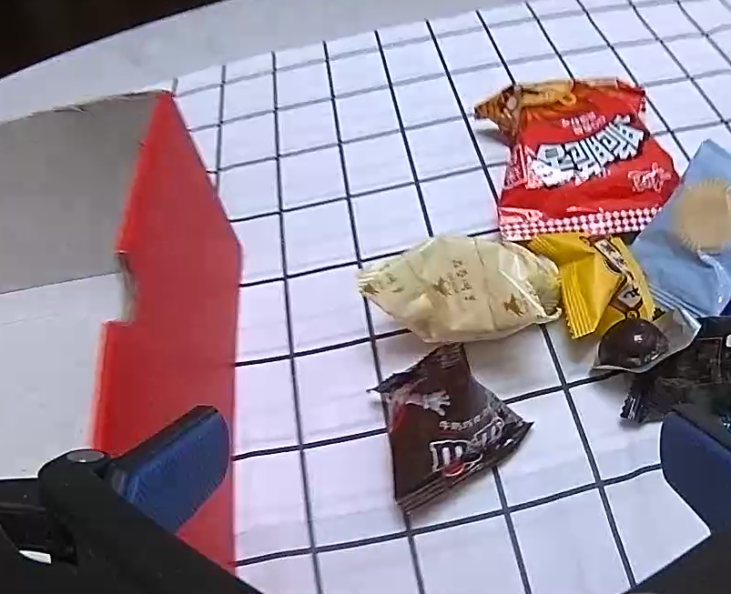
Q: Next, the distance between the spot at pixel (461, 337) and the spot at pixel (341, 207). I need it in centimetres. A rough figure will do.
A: Approx. 12 cm.
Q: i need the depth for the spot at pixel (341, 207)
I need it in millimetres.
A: Approx. 369 mm.
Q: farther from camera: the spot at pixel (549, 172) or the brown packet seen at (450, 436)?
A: The spot at pixel (549, 172).
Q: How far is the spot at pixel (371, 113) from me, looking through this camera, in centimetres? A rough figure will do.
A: Approx. 41 cm.
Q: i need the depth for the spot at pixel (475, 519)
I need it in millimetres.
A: Approx. 254 mm.
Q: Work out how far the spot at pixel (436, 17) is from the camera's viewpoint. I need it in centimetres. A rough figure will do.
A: Approx. 47 cm.
